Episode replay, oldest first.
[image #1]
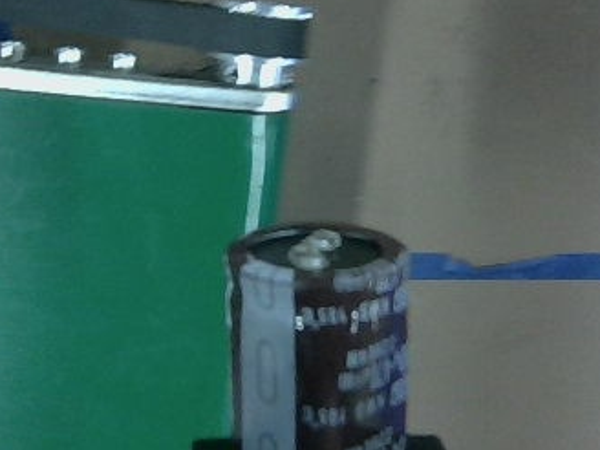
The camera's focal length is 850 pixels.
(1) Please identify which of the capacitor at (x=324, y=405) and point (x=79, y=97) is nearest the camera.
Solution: the capacitor at (x=324, y=405)
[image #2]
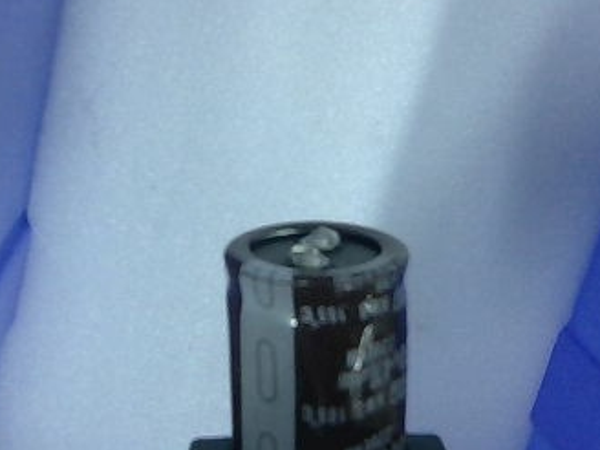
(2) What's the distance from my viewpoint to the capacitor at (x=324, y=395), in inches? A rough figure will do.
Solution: roughly 5 inches
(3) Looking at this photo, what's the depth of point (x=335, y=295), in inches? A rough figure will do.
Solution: roughly 5 inches
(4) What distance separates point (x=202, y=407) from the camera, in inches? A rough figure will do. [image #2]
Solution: roughly 12 inches
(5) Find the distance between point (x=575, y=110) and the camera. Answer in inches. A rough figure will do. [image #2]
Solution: roughly 11 inches
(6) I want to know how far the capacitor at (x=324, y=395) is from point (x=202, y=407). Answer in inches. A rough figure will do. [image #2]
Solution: roughly 7 inches
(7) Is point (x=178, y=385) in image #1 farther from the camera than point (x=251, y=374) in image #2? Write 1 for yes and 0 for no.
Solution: 1
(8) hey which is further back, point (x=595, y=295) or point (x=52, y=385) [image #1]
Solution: point (x=595, y=295)
